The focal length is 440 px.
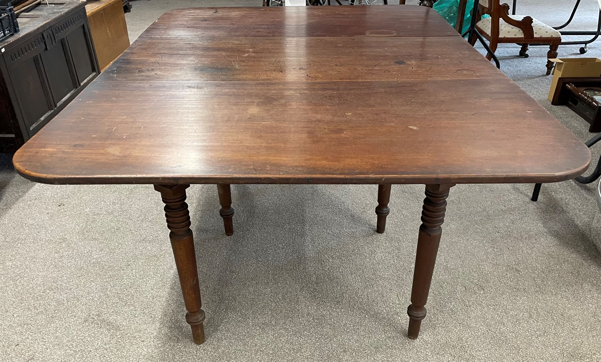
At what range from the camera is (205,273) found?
65.2 inches

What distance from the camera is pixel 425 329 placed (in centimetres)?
142

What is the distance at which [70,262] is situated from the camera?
170 cm

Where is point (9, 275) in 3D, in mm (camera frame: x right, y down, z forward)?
(-1076, 348, 1637)

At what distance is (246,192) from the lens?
212cm

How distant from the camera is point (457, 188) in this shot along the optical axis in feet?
7.05

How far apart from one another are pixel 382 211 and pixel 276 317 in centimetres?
60

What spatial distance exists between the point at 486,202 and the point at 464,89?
918 mm

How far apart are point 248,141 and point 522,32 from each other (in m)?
2.85

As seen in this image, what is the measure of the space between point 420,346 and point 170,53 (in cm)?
132

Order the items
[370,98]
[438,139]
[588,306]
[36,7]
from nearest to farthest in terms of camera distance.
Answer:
[438,139]
[370,98]
[588,306]
[36,7]

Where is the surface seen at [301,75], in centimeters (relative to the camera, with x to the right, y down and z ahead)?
(0, -34, 141)

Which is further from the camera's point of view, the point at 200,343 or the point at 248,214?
the point at 248,214

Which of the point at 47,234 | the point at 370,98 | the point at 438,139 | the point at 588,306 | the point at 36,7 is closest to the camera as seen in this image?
the point at 438,139

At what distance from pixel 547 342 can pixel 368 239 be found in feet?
2.32

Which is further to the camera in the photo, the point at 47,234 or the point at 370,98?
the point at 47,234

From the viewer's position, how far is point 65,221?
1922 mm

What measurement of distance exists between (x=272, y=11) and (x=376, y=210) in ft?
3.78

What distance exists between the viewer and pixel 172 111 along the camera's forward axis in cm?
119

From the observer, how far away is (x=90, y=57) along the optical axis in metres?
2.88

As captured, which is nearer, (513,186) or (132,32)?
(513,186)

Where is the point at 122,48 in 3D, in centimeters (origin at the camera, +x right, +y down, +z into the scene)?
(-144, -107, 358)

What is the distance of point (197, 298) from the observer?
1.30 m
